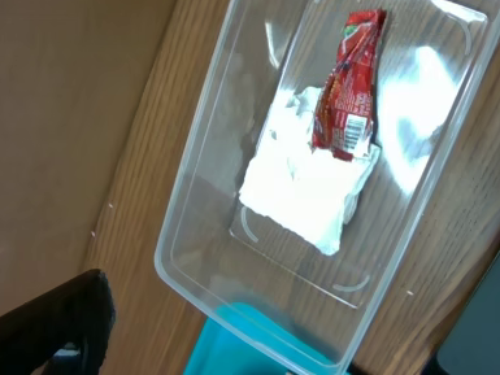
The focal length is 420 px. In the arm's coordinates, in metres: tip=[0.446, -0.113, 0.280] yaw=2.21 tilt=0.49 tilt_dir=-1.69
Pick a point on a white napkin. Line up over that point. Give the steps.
White napkin: pixel (303, 184)
Going straight down, the gripper lands at: (435, 152)
Offset right in the picture ≈ -0.120 m
Offset up in the picture ≈ -0.037 m
Picture right, in the arm's axes = (cos(yaw), sin(yaw)) = (cos(2.21), sin(2.21)) = (-0.597, 0.803)
Picture up, in the arm's axes = (-sin(yaw), cos(yaw)) = (-0.803, -0.597)
Move = offset right × picture right + offset up × picture up = -0.120 × (-0.597, 0.803) + (-0.037) × (-0.803, -0.597) = (0.101, -0.074) m
Target = tip + move = (0.446, -0.113) + (0.101, -0.074) = (0.547, -0.187) m
Length of the move = √(0.101² + (-0.074)²) = 0.125 m
Lined up already (within 0.02 m)? 0.125 ≥ 0.02, so no
